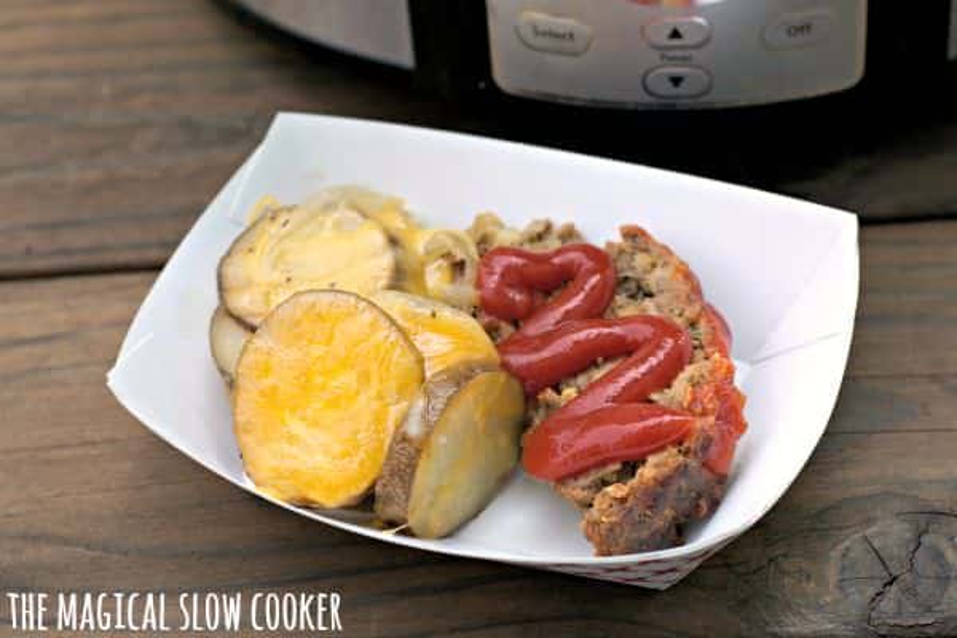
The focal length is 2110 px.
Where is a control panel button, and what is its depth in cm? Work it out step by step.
Location: (554, 34)
Edges: (515, 26), (590, 42)
Apparent size = sqrt((590 - 515)^2 + (42 - 26)^2) = 77 px
Physical size: about 2.1 cm
Depth = focal length * physical size / apparent size = 2110 * 2.1 / 77 = 57.5 cm
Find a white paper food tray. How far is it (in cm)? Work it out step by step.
Location: (523, 184)
Edges: (153, 286), (849, 337)
Apparent size = sqrt((849 - 153)^2 + (337 - 286)^2) = 698 px
Physical size: about 18.0 cm
Depth = focal length * physical size / apparent size = 2110 * 18.0 / 698 = 54.4 cm
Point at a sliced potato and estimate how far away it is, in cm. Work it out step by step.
Location: (322, 397)
Edges: (291, 501), (353, 295)
Apparent size = sqrt((353 - 291)^2 + (501 - 295)^2) = 215 px
Physical size: about 5.0 cm
Depth = focal length * physical size / apparent size = 2110 * 5.0 / 215 = 49.1 cm
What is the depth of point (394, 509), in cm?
48.4
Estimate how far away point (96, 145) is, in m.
0.659
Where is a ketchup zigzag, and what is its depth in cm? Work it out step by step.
Location: (586, 343)
Edges: (487, 254), (716, 471)
Apparent size = sqrt((716 - 487)^2 + (471 - 254)^2) = 315 px
Physical size: about 7.6 cm
Depth = focal length * physical size / apparent size = 2110 * 7.6 / 315 = 50.9 cm
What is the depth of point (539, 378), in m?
0.512
